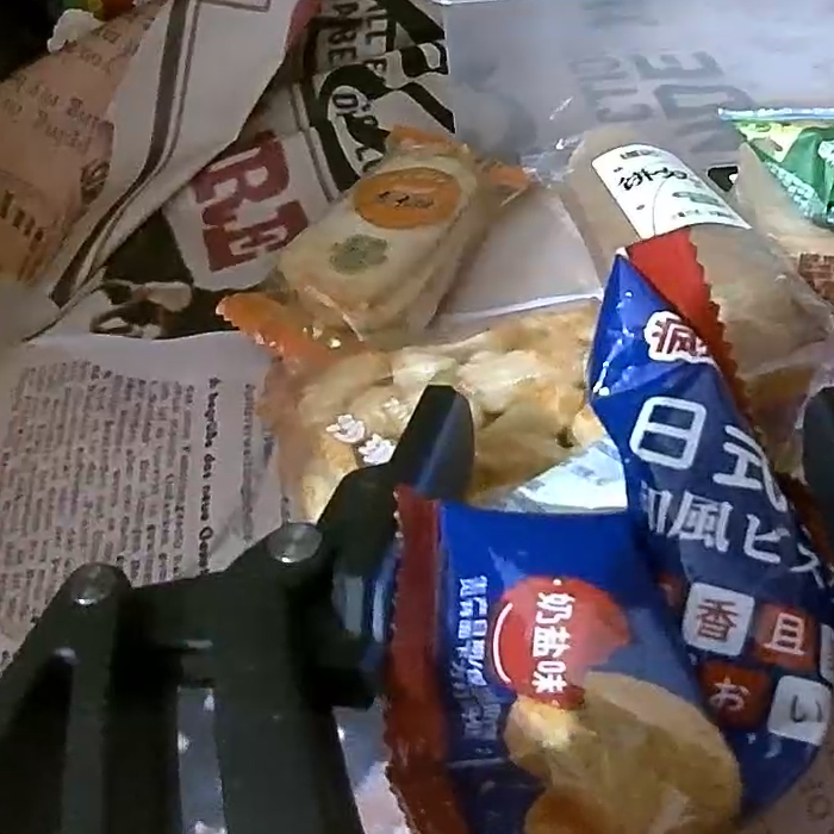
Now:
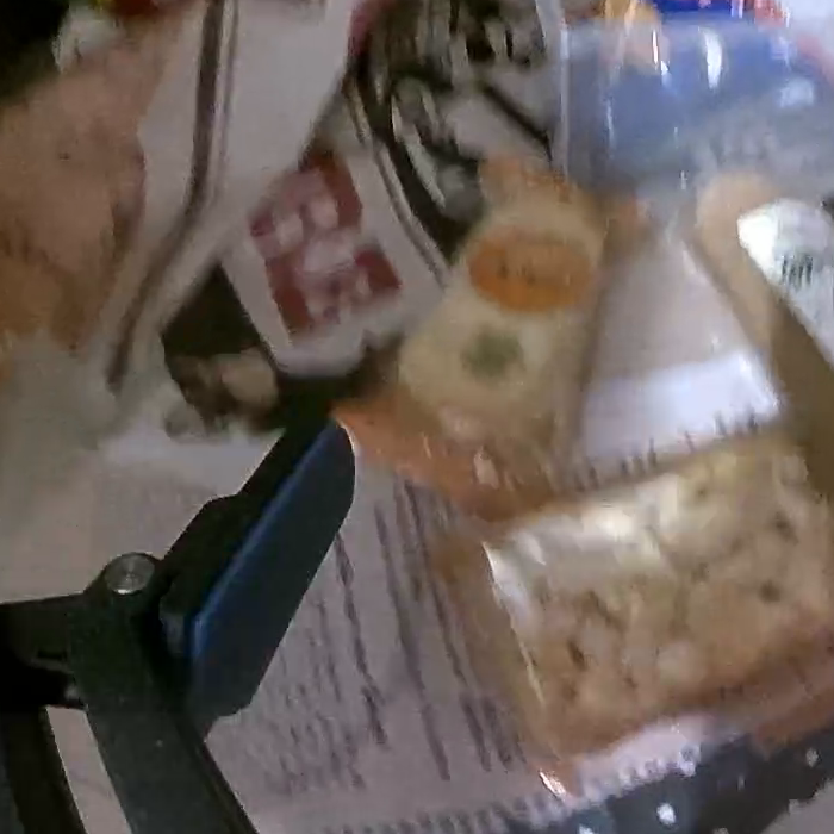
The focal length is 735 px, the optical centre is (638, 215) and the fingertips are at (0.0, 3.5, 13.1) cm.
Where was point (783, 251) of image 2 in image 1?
[624, 168]
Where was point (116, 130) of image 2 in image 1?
[91, 107]
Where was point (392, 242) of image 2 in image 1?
[310, 200]
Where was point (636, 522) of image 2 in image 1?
[441, 368]
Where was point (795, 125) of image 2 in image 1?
[677, 93]
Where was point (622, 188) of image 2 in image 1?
[512, 154]
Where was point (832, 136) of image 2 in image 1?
[711, 101]
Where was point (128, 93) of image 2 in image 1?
[103, 75]
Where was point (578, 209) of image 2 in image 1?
[462, 160]
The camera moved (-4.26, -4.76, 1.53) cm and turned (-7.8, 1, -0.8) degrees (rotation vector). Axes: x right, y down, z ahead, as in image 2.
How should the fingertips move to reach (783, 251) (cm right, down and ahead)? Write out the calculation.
Match in image 1: (624, 168)
Lens distortion: small
Without the rotation = (624, 168) rotated by (7.8, -1, 0.8) degrees = (612, 66)
Parallax in y = 66 - 251 = -185 px
Pixels from centre = 66 - 215 = -149 px
Depth = (focal length × move down - pixels from centre × move ahead) / parallax = (735 × (-4.76) - (-149) × 1.53) / (-185) = (-3498.6 - (-227.97)) / (-185) = -3270.63 / (-185) = 17.7 cm
Right of the camera = (x - centre x) × depth / focal length = (783 - 638) × 17.7 / 735 = 3.5 cm
Down from the camera = (y - centre y) × depth / focal length = (251 - 215) × 17.7 / 735 = 0.9 cm
Offset = (right, down, depth) - fingertips = (3.5, 0.9, 17.7) - (0.0, 3.5, 13.1) = (3.5, -2.6, 4.6) cm
Between the fingers? no
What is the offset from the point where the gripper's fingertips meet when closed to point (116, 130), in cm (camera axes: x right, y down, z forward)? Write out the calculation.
Match in image 1: (91, 107)
Lens distortion: too large to triangulate
Estimated depth ≈ 19.7 cm
Right of the camera ≈ -17.3 cm
Down from the camera ≈ -2.8 cm
Offset = (right, down, depth) - fingertips = (-17.3, -2.8, 19.7) - (0.0, 3.5, 13.1) = (-17.3, -6.3, 6.6) cm
Between the fingers? no
